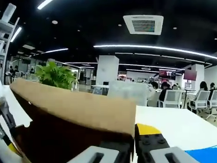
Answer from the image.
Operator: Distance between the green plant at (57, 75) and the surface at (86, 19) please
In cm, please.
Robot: 245.6 cm.
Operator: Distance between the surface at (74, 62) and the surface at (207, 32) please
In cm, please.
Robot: 579.2 cm.
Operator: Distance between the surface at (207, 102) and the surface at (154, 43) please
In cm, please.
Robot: 275.2 cm.
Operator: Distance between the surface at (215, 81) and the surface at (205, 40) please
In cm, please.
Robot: 243.3 cm.
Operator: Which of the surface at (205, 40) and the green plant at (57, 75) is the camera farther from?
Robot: The surface at (205, 40).
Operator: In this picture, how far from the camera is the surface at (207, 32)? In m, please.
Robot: 1.426 m.
